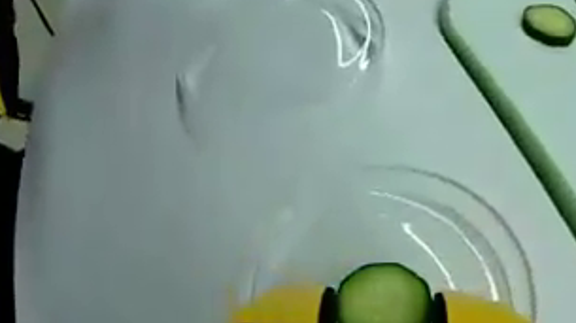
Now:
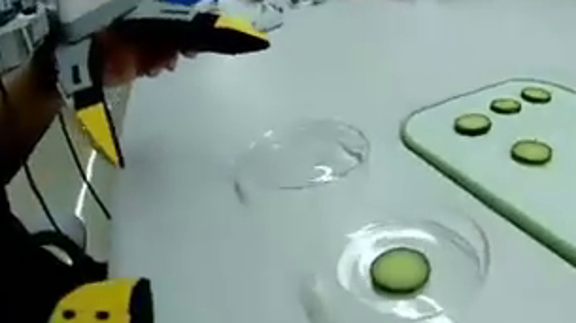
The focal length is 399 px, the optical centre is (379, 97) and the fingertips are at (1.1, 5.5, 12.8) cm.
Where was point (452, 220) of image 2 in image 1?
[482, 216]
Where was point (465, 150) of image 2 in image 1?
[533, 72]
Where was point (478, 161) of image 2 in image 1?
[549, 100]
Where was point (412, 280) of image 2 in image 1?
out of view
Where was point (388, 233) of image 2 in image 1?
[380, 217]
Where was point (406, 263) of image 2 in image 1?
[395, 298]
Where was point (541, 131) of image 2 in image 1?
out of view
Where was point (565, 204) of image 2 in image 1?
out of view
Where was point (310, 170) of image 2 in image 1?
[293, 65]
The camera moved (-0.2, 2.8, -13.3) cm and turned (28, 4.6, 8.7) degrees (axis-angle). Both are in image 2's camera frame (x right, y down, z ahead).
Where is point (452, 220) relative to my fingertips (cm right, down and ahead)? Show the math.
In image 1: (482, 216)
Lens distortion: small
Without the rotation = (482, 216) rotated by (-28, -4.6, -8.7) degrees = (515, 459)
Disparity in y = 459 − 220 = 239 px
Pixels from centre = 459 − 97 = 362 px
Depth = (focal length × move down − pixels from centre × move ahead) ÷ disparity = (399 × 2.8 − 362 × (-13.3)) ÷ 239 = (1117.2 − (-4814.6)) ÷ 239 = 5931.8 ÷ 239 = 24.8 cm
Right of the camera ≈ 4.8 cm
Down from the camera ≈ 8.0 cm
From the fingertips = (right, down, depth) − fingertips = (4.8, 8.0, 24.8) − (1.1, 5.5, 12.8) = (3.7, 2.5, 12.0) cm
Between the fingers? no
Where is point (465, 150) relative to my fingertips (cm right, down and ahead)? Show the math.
In image 1: (533, 72)
Lens distortion: small
Without the rotation = (533, 72) rotated by (-28, -4.6, -8.7) degrees = (517, 252)
Disparity in y = 252 − 150 = 102 px
Pixels from centre = 252 − 97 = 155 px
Depth = (focal length × move down − pixels from centre × move ahead) ÷ disparity = (399 × 2.8 − 155 × (-13.3)) ÷ 102 = (1117.2 − (-2061.5)) ÷ 102 = 3178.7 ÷ 102 = 31.2 cm
Right of the camera ≈ 6.9 cm
Down from the camera ≈ 4.2 cm
From the fingertips = (right, down, depth) − fingertips = (6.9, 4.2, 31.2) − (1.1, 5.5, 12.8) = (5.8, -1.3, 18.4) cm
Between the fingers? no
